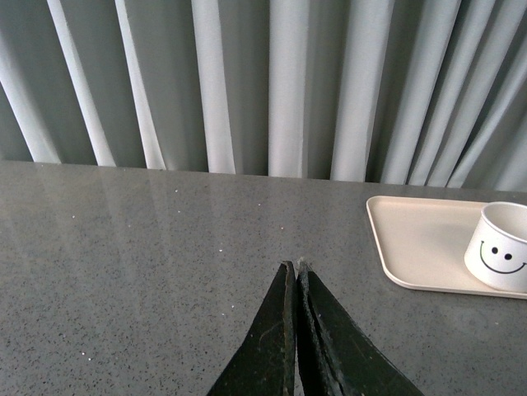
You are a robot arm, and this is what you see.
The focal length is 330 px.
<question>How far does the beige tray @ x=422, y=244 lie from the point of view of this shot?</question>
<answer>49.9 cm</answer>
